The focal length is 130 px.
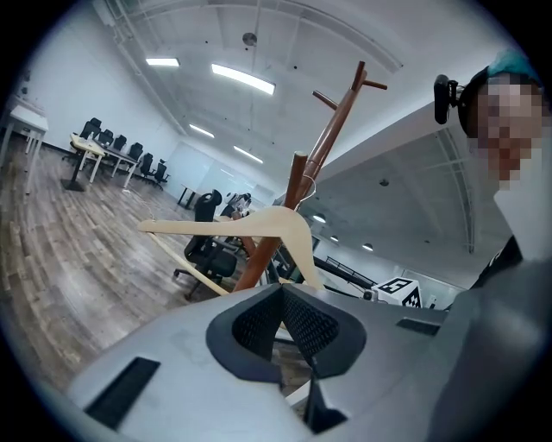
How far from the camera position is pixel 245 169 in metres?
5.211

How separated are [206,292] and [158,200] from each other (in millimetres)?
3598

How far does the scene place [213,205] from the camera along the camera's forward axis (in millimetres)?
1327

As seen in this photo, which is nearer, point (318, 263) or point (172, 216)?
point (318, 263)

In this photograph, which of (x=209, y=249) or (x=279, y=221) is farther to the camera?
(x=209, y=249)

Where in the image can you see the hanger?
[258, 229]

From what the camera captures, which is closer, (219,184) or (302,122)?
(302,122)

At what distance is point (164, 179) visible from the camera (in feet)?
14.936

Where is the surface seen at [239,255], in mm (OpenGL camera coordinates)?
(-943, -882, -3092)

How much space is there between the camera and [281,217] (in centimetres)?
17.7

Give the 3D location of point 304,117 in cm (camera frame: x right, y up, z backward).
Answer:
(62.6, 234.6, -249.3)

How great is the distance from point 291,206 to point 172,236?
8.718 ft

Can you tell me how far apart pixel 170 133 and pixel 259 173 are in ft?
14.450

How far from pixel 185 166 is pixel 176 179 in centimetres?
70.8

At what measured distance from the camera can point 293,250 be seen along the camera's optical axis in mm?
170

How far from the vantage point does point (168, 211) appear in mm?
2965

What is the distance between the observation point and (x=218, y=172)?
16.497 feet

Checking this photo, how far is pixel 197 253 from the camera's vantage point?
117.9 centimetres
